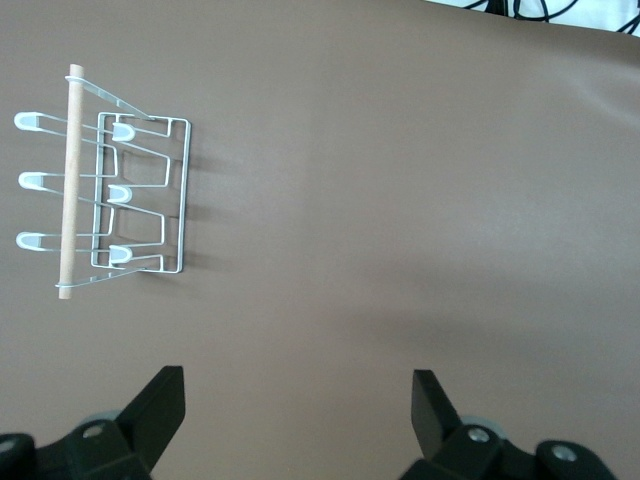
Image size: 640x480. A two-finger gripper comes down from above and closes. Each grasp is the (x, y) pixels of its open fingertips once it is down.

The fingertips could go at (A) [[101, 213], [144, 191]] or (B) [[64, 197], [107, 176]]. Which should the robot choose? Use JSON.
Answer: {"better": "B", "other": "misses"}

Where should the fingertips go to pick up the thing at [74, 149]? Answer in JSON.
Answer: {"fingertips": [[64, 154], [110, 162]]}

